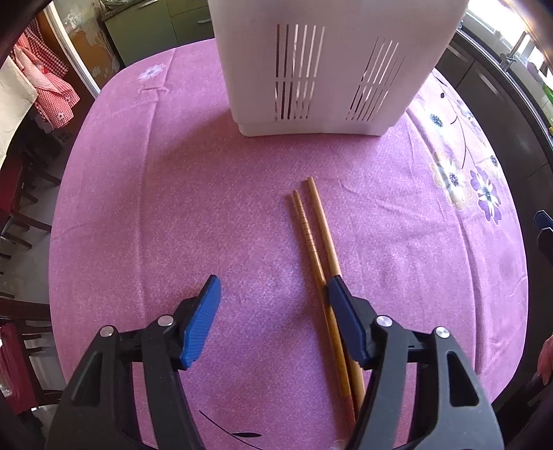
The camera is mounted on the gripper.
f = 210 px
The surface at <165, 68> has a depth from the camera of 19.8 centimeters.
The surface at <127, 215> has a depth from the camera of 13.9 centimeters.
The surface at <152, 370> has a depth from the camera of 4.7 centimeters.
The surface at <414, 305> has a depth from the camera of 12.3 centimeters.
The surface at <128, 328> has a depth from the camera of 11.6 centimeters.
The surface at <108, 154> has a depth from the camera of 15.7 centimeters.
